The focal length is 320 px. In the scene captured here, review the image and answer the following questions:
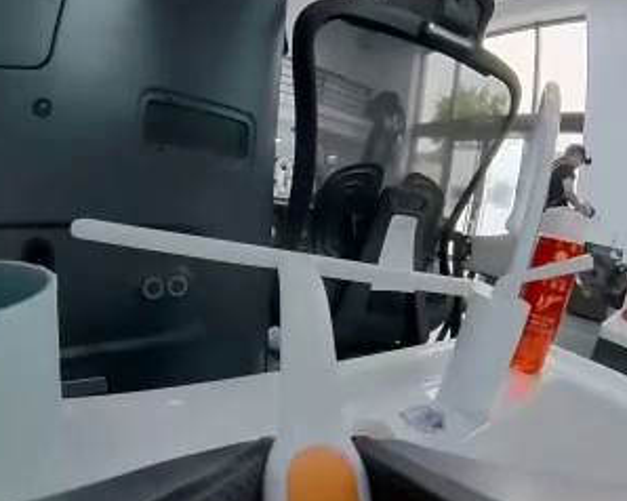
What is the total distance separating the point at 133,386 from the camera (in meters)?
0.283

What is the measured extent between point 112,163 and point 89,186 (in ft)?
0.093

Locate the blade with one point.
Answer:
(266, 257)

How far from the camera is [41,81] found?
0.197 meters

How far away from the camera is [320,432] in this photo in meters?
0.082

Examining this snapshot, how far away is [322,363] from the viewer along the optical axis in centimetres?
9.9

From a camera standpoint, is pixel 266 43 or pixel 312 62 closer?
pixel 266 43

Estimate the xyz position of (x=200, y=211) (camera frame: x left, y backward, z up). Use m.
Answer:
(0.114, -0.313, 0.041)

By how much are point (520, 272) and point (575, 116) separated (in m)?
5.373

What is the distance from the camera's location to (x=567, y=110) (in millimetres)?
3835

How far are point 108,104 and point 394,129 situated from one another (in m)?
0.505

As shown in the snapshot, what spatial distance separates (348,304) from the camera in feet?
2.040

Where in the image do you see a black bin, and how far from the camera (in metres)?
(76, 68), 0.213 metres

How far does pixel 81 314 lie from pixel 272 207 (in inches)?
9.85

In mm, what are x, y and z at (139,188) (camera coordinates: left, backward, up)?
(157, -267, 59)

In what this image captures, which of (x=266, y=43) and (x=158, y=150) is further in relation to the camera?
(x=266, y=43)

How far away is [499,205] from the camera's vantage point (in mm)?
4790

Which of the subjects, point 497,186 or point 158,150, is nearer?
point 158,150

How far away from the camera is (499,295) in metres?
0.252
